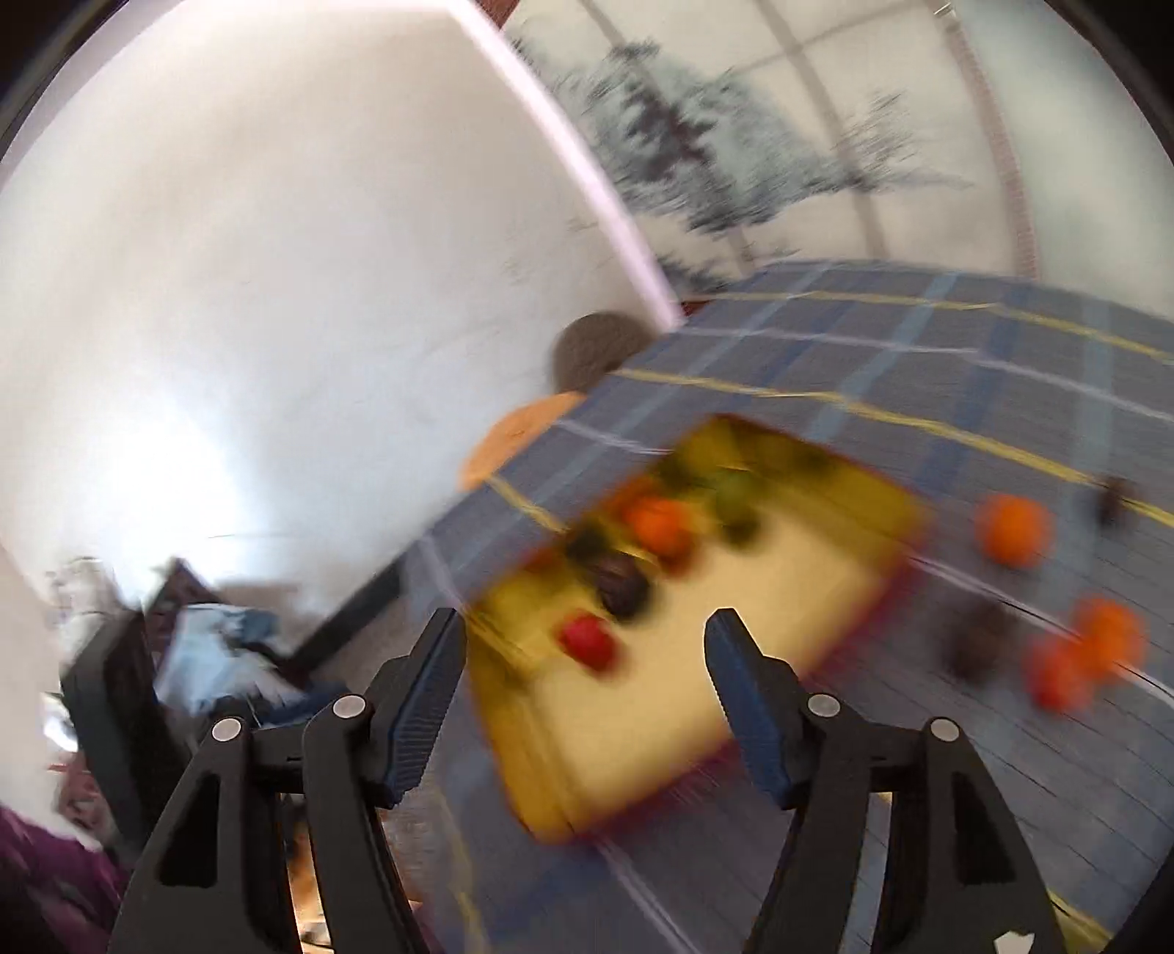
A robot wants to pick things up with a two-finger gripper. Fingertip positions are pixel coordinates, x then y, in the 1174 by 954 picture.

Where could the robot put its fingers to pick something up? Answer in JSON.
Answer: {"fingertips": [[701, 523], [768, 500]]}

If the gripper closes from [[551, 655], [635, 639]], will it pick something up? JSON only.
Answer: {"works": true}

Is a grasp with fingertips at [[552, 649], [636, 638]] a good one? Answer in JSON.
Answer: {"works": true}

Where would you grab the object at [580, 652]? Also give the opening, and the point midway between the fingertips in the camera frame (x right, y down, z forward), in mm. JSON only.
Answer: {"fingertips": [[546, 657], [641, 630]], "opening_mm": 67, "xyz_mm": [5, 90, 267]}

